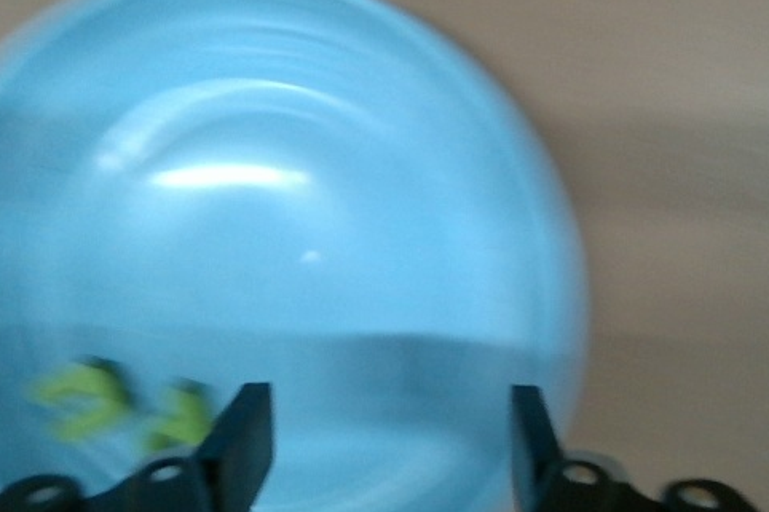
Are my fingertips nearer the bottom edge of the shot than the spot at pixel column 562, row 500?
no
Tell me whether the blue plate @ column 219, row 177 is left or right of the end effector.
left
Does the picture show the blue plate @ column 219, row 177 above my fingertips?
yes
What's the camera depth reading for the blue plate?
198 mm
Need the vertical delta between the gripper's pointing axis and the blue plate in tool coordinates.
up by 67 mm
